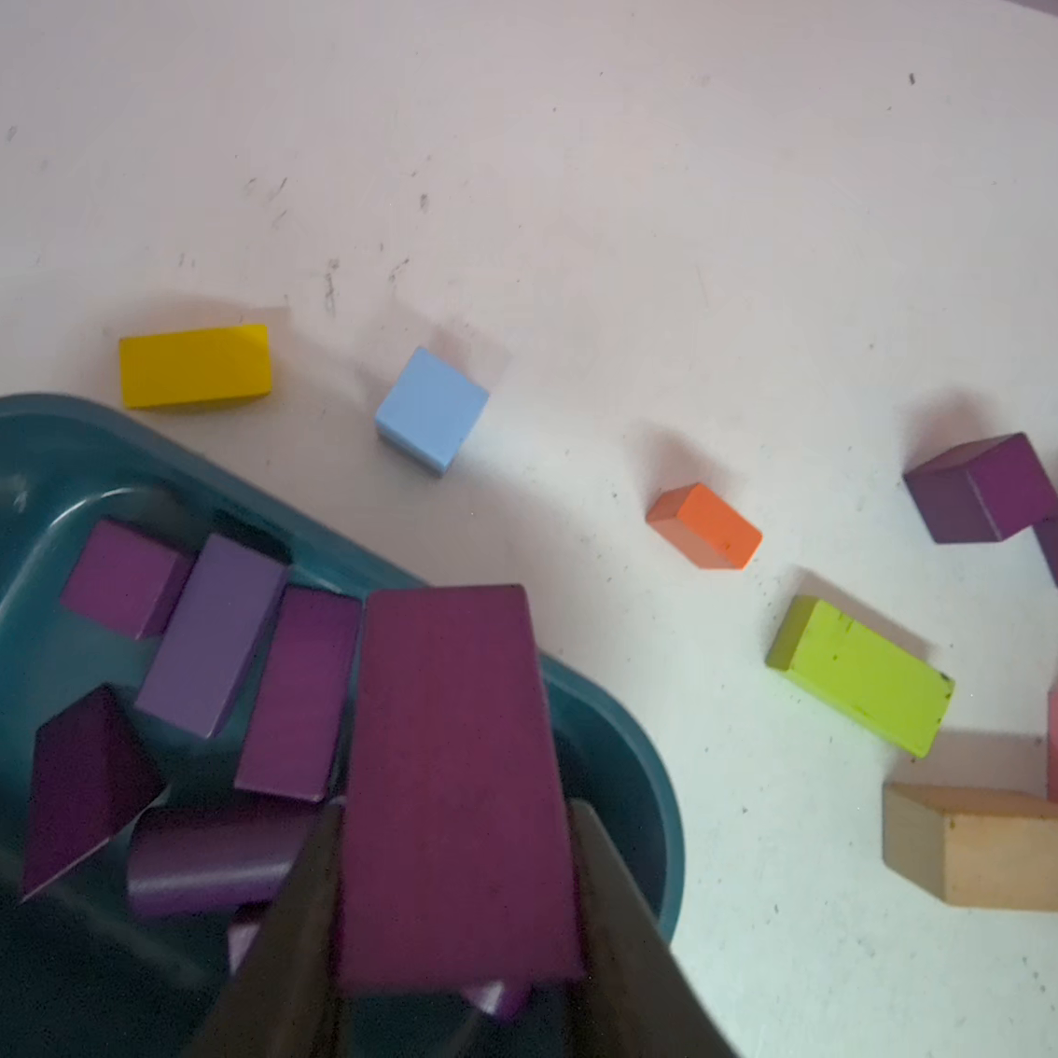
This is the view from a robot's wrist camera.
Q1. The blue cube at 435,402 is fixed. To meet it, should the long purple brick at 459,869 go farther from the camera or closer to the camera? Reply with one of those two words.
A1. farther

Q2. To get to the long purple brick at 459,869, what vertical direction in the photo does the blue cube at 435,402 need to move in?
A2. down

Q3. Is the blue cube at 435,402 too wide to fit in a gripper that opens to 6.6 centimeters?
A3. No

